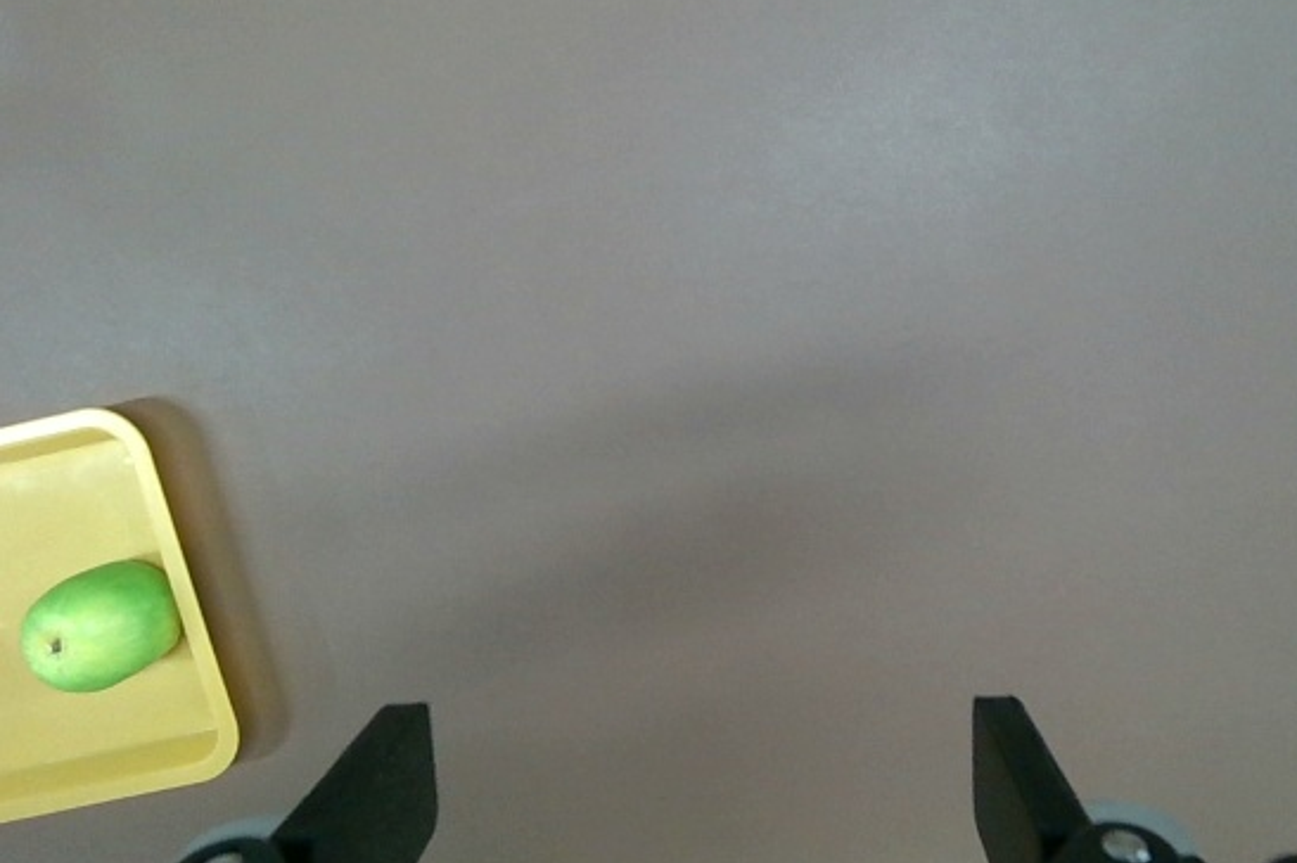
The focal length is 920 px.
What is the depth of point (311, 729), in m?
0.642
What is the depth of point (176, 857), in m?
0.663
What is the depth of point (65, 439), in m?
0.598
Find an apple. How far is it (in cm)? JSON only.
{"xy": [103, 622], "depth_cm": 57.1}
